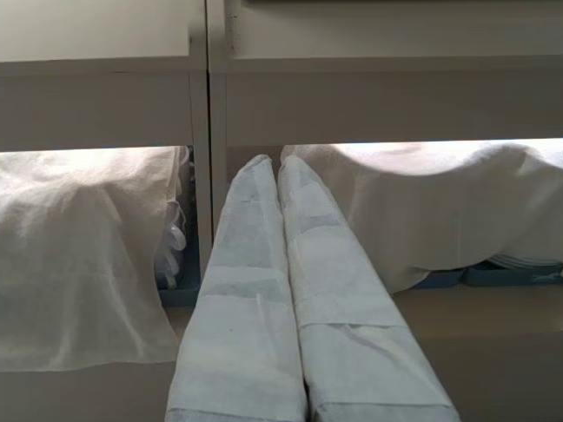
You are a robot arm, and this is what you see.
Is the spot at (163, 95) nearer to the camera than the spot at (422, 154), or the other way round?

the spot at (163, 95)

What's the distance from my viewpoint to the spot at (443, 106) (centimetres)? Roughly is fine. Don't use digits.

fifty-three centimetres

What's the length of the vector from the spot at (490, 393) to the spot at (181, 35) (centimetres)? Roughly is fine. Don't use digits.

eighty-seven centimetres

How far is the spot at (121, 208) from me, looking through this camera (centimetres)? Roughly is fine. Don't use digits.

seventy-five centimetres

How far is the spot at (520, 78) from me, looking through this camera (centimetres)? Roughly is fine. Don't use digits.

fifty-two centimetres

